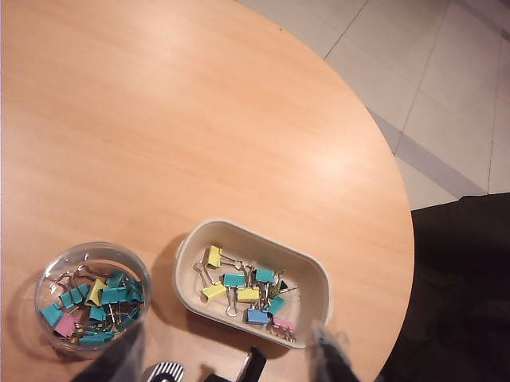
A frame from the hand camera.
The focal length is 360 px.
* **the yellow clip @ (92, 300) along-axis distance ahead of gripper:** 0.195 m.
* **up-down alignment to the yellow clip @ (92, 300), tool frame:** 0.188 m down.
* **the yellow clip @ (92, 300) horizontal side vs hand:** Left.
